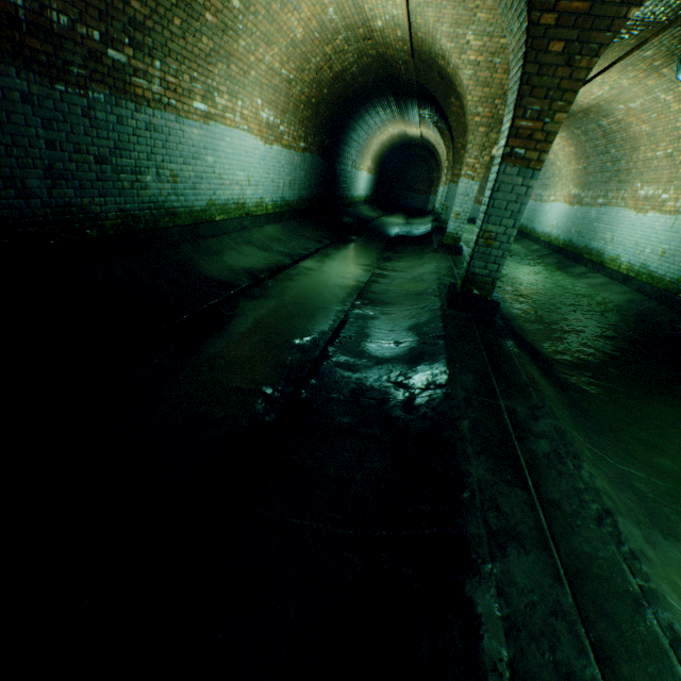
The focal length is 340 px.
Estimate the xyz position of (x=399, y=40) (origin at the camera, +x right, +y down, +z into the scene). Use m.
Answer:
(1.31, -6.62, 7.53)

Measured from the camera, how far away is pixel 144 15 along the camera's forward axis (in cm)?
403

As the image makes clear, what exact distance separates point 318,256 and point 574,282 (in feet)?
24.9

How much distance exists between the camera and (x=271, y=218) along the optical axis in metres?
8.91

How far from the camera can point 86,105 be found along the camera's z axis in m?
3.74

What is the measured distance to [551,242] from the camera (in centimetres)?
1487

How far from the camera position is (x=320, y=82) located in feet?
29.2

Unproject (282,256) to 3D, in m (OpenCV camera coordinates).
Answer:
(-1.24, -1.79, 7.29)

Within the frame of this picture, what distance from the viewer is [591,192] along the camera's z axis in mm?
12273

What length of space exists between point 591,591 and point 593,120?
45.7ft

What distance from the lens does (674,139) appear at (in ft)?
26.5

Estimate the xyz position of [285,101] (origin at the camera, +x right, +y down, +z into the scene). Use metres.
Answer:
(-1.29, -5.63, 8.03)

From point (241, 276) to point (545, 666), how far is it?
550 centimetres

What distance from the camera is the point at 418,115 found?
14891 mm

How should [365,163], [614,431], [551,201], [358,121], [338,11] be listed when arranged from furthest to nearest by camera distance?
1. [365,163]
2. [551,201]
3. [358,121]
4. [338,11]
5. [614,431]

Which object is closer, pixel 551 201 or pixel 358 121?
pixel 358 121

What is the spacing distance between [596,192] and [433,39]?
8.58 metres

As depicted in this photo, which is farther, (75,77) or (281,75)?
(281,75)

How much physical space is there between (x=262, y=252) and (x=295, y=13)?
4.23 m

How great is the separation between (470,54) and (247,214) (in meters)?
5.59

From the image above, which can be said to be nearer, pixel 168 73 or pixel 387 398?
pixel 387 398

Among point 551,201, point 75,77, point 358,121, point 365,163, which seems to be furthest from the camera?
point 365,163

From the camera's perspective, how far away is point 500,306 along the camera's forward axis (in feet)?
19.3
